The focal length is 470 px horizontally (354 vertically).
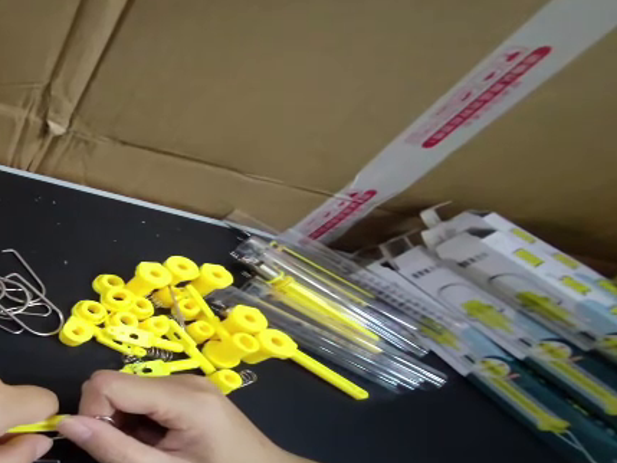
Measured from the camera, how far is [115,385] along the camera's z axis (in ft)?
0.608

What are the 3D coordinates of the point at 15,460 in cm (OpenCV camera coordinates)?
(-9.6, 11.8, 15.1)

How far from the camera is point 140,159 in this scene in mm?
392

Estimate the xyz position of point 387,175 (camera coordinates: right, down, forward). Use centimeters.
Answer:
(5.1, -5.5, 46.9)

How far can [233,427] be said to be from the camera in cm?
20.7

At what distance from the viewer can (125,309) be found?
286 millimetres

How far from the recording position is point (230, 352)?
0.317m

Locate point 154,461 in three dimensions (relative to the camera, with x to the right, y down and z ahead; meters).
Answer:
(-0.048, 0.122, 0.183)

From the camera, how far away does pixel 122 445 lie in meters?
0.179

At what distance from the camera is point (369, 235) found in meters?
0.522

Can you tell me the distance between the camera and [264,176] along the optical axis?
440mm

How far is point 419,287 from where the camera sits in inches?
18.52
